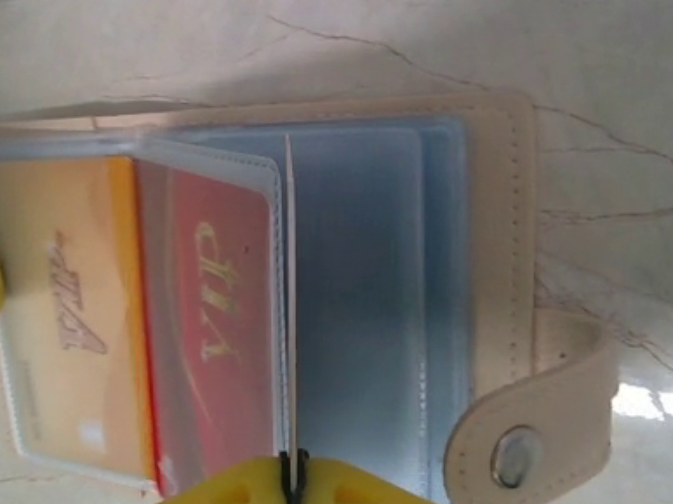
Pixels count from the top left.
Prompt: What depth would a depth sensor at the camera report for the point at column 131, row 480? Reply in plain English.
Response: Depth: 0.182 m.

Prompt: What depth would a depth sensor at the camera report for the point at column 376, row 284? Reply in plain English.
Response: Depth: 0.146 m.

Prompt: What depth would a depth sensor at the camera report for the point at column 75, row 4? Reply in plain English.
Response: Depth: 0.163 m.

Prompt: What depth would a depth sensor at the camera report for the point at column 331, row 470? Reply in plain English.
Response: Depth: 0.085 m.

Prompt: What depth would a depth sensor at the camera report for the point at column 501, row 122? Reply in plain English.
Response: Depth: 0.130 m.

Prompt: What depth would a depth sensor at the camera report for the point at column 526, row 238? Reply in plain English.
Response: Depth: 0.134 m.

